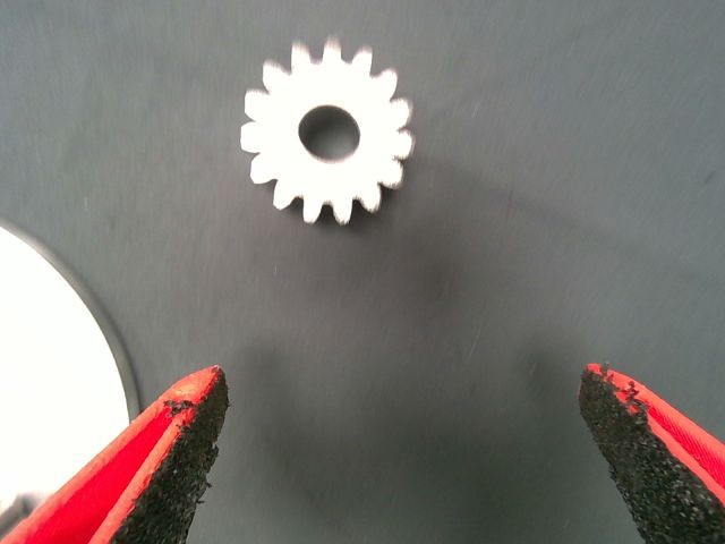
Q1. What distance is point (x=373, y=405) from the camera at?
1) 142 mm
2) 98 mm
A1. 1) 142 mm

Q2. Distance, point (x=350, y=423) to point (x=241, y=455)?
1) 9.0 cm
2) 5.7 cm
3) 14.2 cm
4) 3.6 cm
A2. 4) 3.6 cm

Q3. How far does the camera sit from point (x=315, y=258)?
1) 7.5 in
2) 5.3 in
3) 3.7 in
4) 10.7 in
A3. 2) 5.3 in

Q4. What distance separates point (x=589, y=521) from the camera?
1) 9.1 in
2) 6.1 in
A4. 2) 6.1 in

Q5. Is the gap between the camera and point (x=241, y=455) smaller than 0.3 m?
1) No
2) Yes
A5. 2) Yes

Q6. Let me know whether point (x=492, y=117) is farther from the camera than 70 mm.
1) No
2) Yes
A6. 2) Yes

